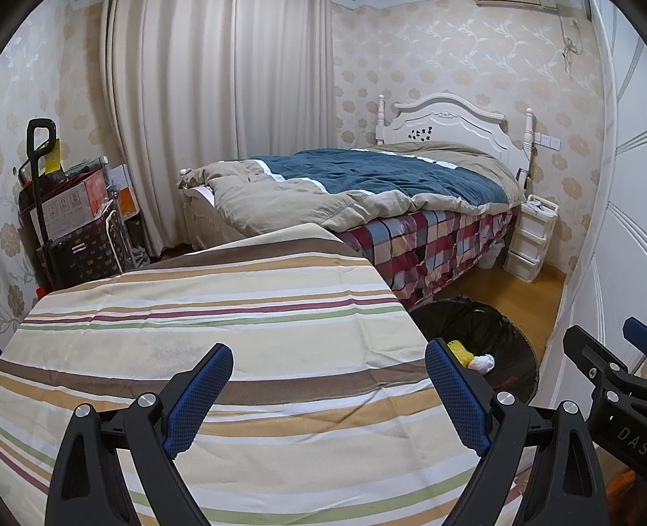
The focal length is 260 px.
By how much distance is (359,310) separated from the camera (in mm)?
344

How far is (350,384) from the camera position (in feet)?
0.795

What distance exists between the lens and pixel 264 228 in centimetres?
58.2

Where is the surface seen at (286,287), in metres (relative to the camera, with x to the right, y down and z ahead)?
(-0.055, 0.037, 0.392)

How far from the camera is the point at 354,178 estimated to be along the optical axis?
0.812m

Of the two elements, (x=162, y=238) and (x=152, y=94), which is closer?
(x=152, y=94)

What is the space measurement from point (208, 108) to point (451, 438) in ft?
7.155

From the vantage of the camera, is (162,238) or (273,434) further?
(162,238)

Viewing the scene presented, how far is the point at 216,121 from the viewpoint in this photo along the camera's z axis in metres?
1.686

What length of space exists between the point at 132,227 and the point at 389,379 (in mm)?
1921

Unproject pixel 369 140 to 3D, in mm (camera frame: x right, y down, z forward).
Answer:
(492, -1314, 2572)

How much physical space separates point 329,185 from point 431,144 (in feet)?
5.098

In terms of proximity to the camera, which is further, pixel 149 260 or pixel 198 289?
pixel 149 260

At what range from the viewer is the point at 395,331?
0.306 m

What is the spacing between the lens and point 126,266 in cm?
110.7

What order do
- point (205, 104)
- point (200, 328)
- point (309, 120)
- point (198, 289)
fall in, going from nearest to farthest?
point (200, 328) < point (198, 289) < point (205, 104) < point (309, 120)

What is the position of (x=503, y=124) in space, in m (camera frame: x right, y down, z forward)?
(1.421, -1.118, 1.505)

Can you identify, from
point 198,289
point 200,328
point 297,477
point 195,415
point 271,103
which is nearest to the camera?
point 195,415

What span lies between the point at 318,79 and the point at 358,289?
96.55 inches

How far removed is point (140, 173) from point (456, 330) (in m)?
2.040

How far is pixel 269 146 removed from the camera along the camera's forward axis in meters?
2.087

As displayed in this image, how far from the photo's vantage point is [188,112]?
1.523m

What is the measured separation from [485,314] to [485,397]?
0.456 metres
